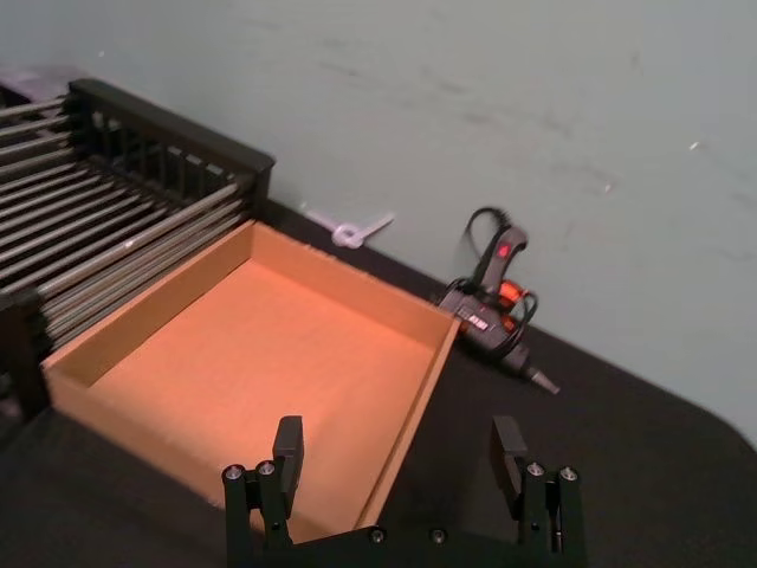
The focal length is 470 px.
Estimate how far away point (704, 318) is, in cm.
38.1
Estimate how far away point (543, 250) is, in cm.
41.1
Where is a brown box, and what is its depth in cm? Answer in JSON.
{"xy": [266, 330], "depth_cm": 36.3}
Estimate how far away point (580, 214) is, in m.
0.382
